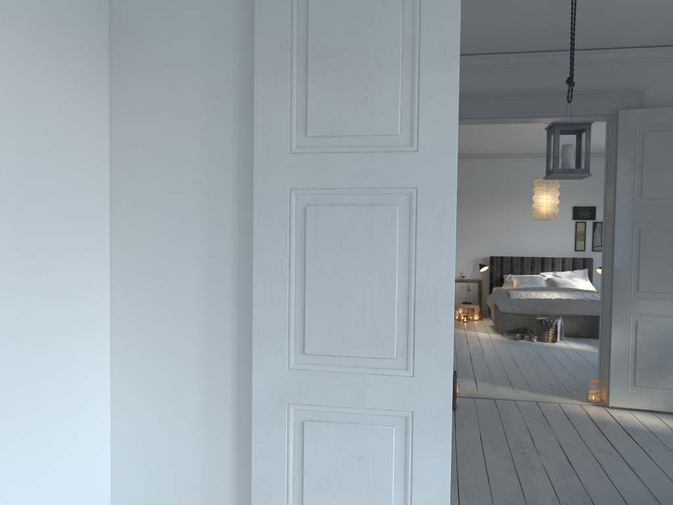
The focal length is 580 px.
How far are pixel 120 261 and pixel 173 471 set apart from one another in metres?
0.79

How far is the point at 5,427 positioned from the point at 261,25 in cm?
145

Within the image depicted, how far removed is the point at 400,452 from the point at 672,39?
399 centimetres

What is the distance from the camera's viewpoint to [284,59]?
1.91 metres

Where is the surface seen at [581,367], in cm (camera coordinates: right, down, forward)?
(258, 110, 614)

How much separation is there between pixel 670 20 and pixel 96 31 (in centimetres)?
370

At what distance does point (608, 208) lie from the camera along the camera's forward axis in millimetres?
4757

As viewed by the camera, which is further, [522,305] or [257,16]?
[522,305]

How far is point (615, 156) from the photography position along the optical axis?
4.62 m

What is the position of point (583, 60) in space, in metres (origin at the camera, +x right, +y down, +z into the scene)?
(1.95, -1.59, 4.58)

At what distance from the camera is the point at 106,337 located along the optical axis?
2.12 m

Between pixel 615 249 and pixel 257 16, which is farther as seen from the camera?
pixel 615 249

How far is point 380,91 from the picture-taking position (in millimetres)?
1855

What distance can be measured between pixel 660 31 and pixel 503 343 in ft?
14.1

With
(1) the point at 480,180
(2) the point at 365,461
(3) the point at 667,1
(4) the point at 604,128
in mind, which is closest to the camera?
(2) the point at 365,461

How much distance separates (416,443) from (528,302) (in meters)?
6.62

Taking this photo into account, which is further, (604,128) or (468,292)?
(468,292)

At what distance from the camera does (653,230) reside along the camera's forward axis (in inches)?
176

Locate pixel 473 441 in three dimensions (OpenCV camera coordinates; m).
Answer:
(0.90, 1.17, 3.84)

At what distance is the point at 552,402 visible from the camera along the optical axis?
188 inches

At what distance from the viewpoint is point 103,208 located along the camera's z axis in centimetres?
209

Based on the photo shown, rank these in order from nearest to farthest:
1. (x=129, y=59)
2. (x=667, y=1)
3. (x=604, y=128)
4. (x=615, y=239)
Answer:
(x=129, y=59) < (x=667, y=1) < (x=615, y=239) < (x=604, y=128)

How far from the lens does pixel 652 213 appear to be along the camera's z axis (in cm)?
447
